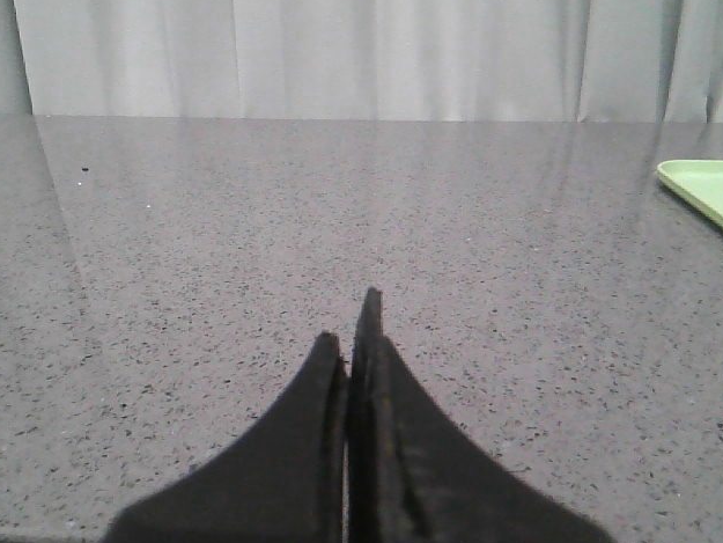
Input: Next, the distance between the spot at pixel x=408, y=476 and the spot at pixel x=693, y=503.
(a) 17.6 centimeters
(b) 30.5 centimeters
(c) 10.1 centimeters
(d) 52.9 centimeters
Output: a
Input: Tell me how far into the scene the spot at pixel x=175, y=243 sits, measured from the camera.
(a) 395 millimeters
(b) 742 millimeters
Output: a
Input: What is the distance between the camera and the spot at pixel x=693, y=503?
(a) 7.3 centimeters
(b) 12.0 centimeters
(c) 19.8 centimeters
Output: c
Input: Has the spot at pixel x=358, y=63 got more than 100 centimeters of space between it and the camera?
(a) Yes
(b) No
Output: b
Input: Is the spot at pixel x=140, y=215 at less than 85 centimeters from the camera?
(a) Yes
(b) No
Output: a
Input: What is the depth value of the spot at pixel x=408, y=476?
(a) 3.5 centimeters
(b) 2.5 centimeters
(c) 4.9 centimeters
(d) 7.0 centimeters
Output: d
